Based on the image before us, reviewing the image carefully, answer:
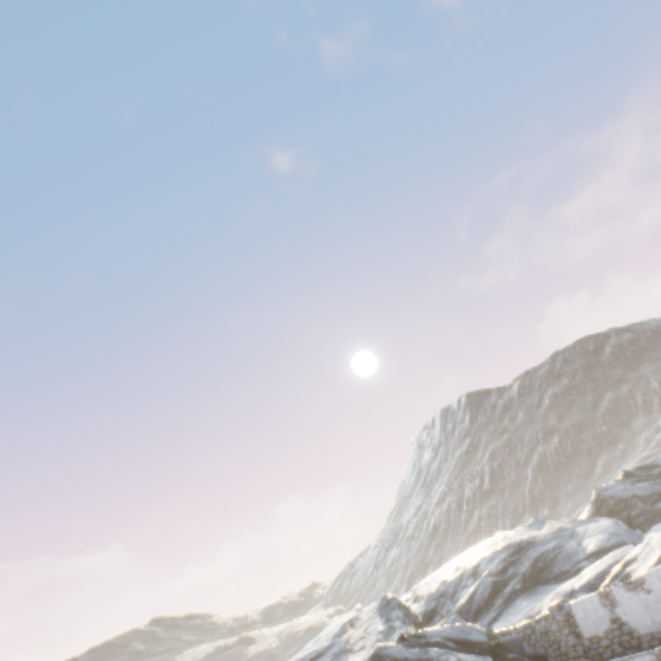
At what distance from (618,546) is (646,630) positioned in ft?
39.9

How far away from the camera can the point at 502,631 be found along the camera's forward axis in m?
22.7

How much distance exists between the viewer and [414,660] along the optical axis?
20090 millimetres

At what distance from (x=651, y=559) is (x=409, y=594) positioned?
60.8 feet

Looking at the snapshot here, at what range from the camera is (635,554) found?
23.2 metres

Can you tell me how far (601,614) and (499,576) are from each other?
1188 cm

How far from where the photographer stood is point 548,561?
30.4 m

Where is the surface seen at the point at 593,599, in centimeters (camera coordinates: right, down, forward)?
(995, 1015, 1881)

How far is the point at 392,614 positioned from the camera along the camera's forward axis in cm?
2741

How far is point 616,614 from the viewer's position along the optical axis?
59.6 ft

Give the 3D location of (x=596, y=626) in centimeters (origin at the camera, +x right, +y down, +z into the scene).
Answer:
(999, 1106, 1862)

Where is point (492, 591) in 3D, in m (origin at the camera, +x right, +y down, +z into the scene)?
(9.26, 14.65, 28.78)

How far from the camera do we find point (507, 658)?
20314 millimetres

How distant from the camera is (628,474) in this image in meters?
38.8

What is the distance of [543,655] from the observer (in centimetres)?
2061
